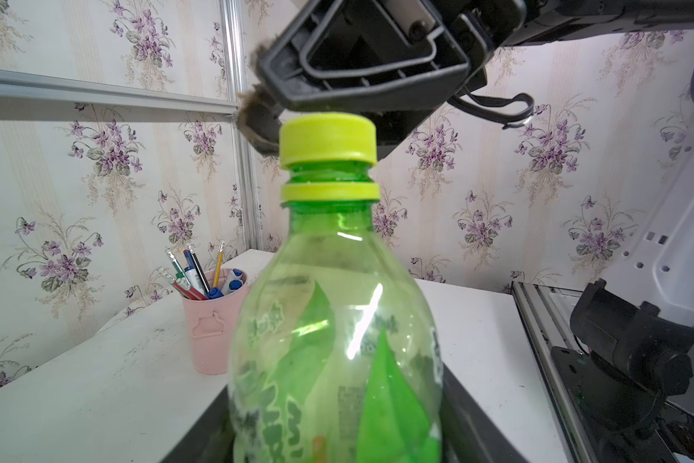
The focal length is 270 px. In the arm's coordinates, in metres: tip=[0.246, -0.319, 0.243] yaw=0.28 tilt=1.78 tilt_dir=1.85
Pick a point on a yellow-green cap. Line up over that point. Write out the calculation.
Yellow-green cap: at (327, 138)
Going straight down, the gripper lands at: (344, 372)
Offset right in the picture ≈ -0.004 m
Offset up in the picture ≈ -0.005 m (measured in the arm's xy plane; from this camera angle, the point appears above the landing spot)
Picture right, in the arm's axes = (cos(yaw), sin(yaw)) = (cos(0.28), sin(0.28)) = (0.961, 0.276)
Picture up, in the arm's axes = (-sin(yaw), cos(yaw)) = (-0.276, 0.961)
Move = offset right × picture right + offset up × picture up = -0.004 × (0.961, 0.276) + (-0.005) × (-0.276, 0.961) = (-0.002, -0.006) m
New position = tip + move = (0.246, -0.319) + (-0.002, -0.006) = (0.244, -0.325) m
Distance to move = √((-0.002)² + (-0.006)²) = 0.006 m
Lined up to begin with (within 0.02 m)? 0.006 < 0.02, so yes
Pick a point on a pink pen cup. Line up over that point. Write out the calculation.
Pink pen cup: at (209, 327)
Going straight down, the gripper lands at: (344, 372)
Offset right in the picture ≈ -0.185 m
Offset up in the picture ≈ 0.242 m
Picture right, in the arm's axes = (cos(yaw), sin(yaw)) = (cos(0.28), sin(0.28)) = (0.961, 0.276)
Picture up, in the arm's axes = (-sin(yaw), cos(yaw)) = (-0.276, 0.961)
Move = offset right × picture right + offset up × picture up = -0.185 × (0.961, 0.276) + 0.242 × (-0.276, 0.961) = (-0.245, 0.182) m
New position = tip + move = (0.246, -0.319) + (-0.245, 0.182) = (0.001, -0.137) m
Distance to move = √((-0.245)² + 0.182²) = 0.305 m
Lined up to begin with (within 0.02 m)? 0.305 ≥ 0.02, so no
